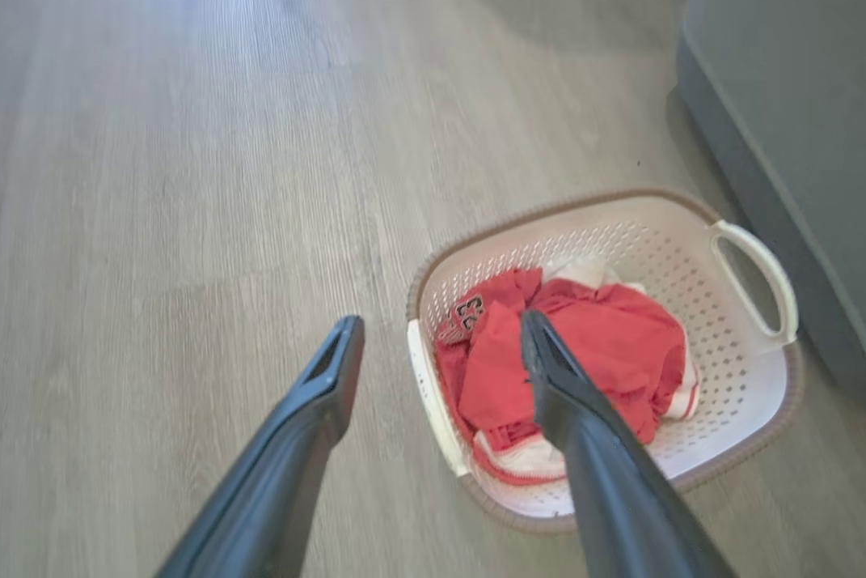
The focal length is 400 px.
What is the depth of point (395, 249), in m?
0.509
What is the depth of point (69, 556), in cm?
37.2
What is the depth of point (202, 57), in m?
0.625
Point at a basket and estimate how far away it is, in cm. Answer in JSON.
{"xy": [648, 228], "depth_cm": 38.8}
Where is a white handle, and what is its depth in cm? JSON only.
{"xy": [727, 231], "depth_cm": 33.8}
